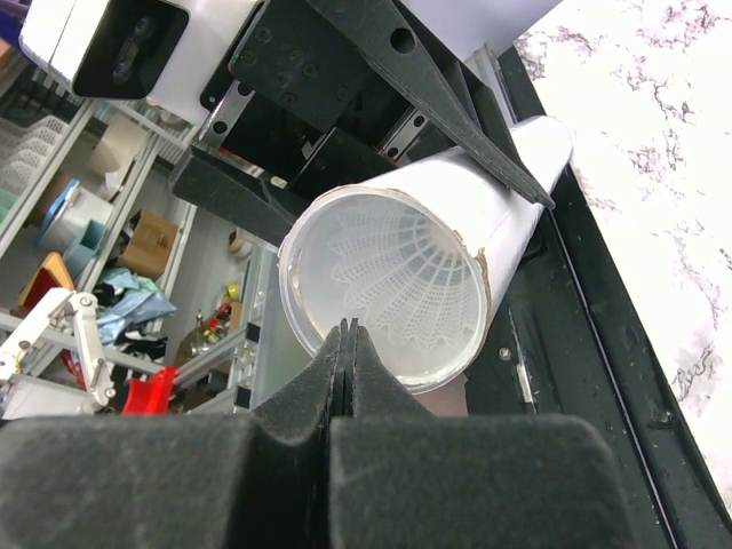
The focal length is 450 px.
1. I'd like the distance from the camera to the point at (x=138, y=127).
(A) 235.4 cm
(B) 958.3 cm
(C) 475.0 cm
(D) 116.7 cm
(A)
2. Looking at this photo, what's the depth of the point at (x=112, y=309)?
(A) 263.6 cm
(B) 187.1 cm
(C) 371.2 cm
(B)
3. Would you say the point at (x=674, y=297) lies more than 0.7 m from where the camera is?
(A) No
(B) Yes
(A)
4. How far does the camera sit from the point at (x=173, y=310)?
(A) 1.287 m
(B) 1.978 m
(B)
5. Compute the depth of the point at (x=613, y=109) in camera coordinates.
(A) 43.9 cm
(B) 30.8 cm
(A)
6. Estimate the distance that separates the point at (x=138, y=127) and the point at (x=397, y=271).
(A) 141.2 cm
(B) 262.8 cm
(B)
